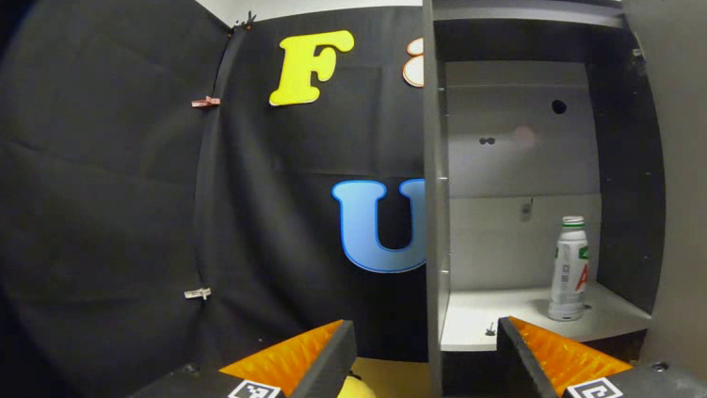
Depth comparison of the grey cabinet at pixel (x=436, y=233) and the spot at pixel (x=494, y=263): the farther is the spot at pixel (x=494, y=263).
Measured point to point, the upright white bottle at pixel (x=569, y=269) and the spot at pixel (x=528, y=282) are 21.8cm apart.
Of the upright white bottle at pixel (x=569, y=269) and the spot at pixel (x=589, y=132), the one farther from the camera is the spot at pixel (x=589, y=132).
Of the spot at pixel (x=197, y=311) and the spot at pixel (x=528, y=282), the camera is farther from the spot at pixel (x=197, y=311).
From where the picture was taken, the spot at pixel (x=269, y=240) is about 94.9cm away.
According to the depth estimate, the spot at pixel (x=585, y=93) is 52.6cm from the camera.
